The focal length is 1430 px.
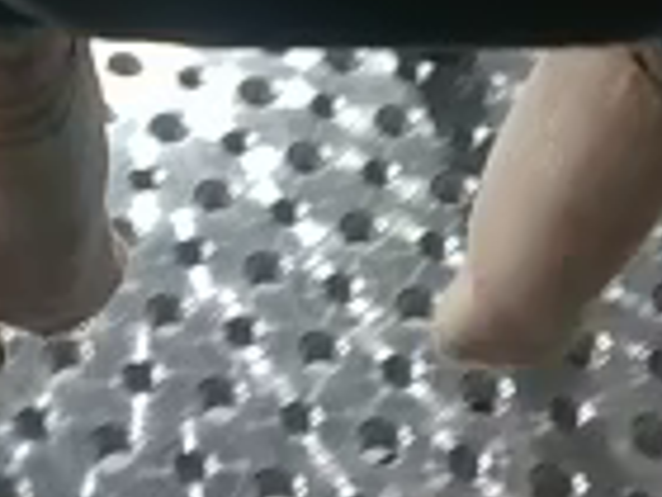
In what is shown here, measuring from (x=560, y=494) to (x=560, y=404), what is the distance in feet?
0.05

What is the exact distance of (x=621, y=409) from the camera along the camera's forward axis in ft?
0.80

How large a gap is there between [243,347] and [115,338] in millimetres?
23

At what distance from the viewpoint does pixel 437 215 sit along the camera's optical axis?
10.60 inches

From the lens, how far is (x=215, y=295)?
25.7 cm

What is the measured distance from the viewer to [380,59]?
29.3 cm

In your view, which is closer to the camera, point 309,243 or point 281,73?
point 309,243

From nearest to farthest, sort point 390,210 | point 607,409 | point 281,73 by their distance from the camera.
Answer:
1. point 607,409
2. point 390,210
3. point 281,73

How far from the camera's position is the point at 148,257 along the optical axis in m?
0.26

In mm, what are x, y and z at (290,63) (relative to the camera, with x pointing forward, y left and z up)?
(292, 8, 38)

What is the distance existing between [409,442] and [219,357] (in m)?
0.04

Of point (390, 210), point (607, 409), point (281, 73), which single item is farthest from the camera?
point (281, 73)

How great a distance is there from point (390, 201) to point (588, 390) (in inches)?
2.04

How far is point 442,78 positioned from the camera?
0.952ft

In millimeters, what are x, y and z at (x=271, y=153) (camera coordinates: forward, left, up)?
(278, 11, 18)

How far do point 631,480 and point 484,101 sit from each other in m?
0.09

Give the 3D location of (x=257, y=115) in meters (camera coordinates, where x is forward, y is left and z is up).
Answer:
(0.283, 0.014, 0.026)

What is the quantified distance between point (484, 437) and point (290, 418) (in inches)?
1.27

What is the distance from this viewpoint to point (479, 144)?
28.0 centimetres

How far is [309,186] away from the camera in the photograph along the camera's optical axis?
0.27m

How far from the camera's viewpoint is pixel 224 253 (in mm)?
262

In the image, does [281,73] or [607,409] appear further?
[281,73]
